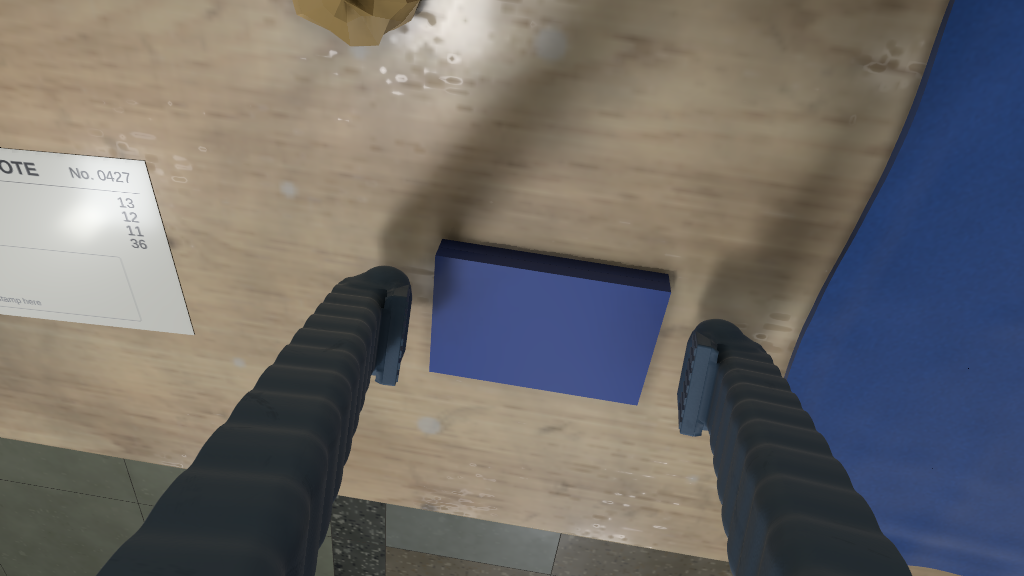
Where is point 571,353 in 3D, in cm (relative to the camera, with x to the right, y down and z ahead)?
(3.0, 3.3, 33.0)

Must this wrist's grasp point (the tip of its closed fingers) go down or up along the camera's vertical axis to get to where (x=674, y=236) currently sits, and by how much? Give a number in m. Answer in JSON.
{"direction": "up", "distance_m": 0.050}

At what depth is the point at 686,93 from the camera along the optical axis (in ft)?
0.88

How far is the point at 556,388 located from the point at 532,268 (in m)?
0.07

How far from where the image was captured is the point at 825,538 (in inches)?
4.66

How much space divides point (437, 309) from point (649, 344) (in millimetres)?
105

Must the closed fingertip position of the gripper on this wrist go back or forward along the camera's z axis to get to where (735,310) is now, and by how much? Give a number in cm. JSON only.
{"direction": "forward", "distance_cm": 2.2}

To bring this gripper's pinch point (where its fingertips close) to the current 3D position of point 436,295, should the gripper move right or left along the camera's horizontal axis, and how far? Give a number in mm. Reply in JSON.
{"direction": "left", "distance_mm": 51}

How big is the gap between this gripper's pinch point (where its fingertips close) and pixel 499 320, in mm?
33

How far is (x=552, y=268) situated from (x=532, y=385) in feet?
0.23

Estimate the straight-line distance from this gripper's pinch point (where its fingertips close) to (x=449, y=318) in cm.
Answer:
5.4

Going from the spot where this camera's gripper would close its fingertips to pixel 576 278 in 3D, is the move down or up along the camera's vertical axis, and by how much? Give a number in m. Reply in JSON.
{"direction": "up", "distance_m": 0.031}

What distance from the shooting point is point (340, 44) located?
0.902ft

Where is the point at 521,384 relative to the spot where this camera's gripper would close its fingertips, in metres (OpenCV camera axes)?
(-0.010, 0.024, 0.044)

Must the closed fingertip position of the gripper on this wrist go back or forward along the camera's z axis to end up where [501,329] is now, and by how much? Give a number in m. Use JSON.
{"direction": "forward", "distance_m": 0.026}

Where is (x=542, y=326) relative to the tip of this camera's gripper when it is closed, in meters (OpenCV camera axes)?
(0.000, -0.007, 0.022)

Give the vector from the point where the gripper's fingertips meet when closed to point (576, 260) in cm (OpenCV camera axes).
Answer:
(1.6, -3.9, 1.6)

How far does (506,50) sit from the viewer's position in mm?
268

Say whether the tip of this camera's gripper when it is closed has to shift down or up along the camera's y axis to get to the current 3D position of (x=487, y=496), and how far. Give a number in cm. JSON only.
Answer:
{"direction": "down", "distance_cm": 10.7}

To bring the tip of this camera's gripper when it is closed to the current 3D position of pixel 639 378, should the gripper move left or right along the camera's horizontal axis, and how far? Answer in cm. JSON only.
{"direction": "right", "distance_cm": 4.9}
